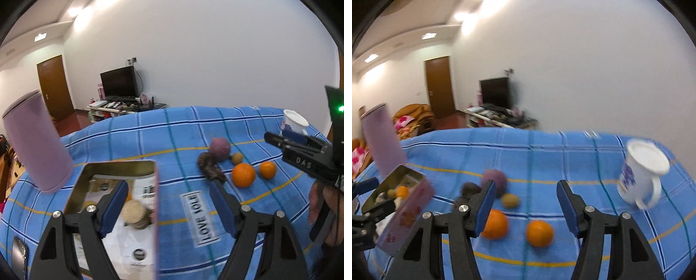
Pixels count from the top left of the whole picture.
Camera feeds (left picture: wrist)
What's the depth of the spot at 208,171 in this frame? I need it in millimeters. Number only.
219

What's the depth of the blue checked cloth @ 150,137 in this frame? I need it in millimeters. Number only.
313

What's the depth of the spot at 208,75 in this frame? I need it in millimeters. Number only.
1135

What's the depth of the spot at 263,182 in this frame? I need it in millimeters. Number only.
208

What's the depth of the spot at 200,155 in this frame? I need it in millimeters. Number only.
250

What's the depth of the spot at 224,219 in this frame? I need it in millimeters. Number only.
78

